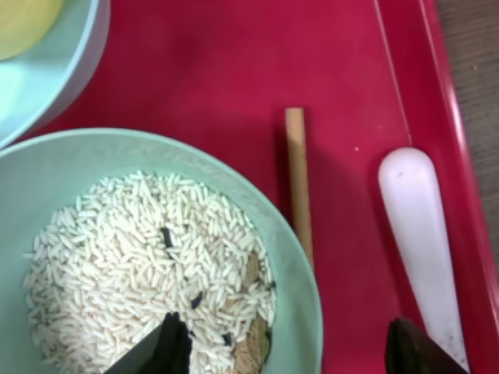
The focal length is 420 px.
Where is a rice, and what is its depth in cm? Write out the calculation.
Pixel: (142, 251)
Edge pixels: (32, 252), (272, 321)
Apparent span = √((272 - 32)² + (321 - 252)²) = 250 px
Actual span ≈ 9.2 cm
Distance = focal length · actual span / apparent span = 420 · 9.2 / 250 = 15.5 cm
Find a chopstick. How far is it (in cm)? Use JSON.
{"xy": [295, 123], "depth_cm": 15.4}
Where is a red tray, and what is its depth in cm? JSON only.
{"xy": [250, 38], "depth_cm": 15.6}
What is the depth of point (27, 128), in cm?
10.9
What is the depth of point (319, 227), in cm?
16.7
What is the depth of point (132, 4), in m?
0.149
